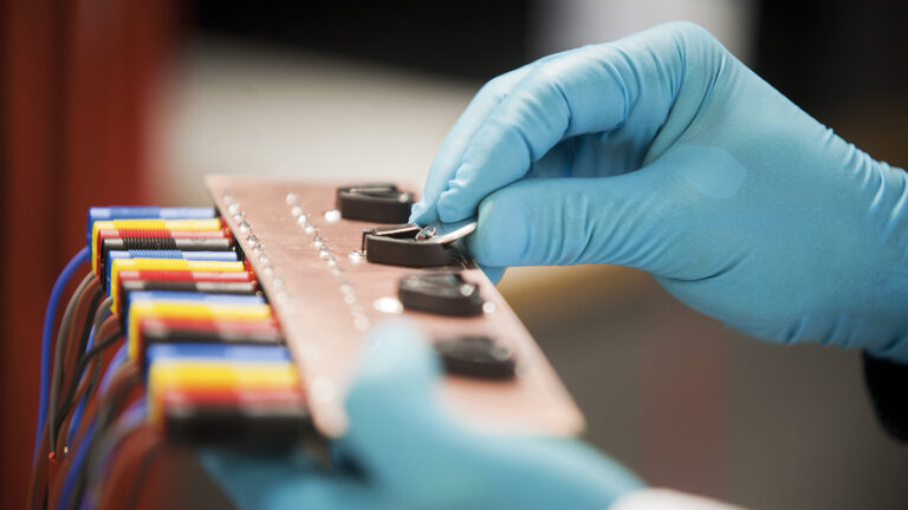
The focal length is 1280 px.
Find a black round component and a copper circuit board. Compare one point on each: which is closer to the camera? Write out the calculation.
Black round component: pixel (404, 248), depth ≈ 33.5 cm
Copper circuit board: pixel (365, 299), depth ≈ 30.3 cm
Depths: 30.3 < 33.5
Closer: copper circuit board
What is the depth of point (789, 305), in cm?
42.2
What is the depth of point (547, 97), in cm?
37.8
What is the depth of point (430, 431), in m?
0.248
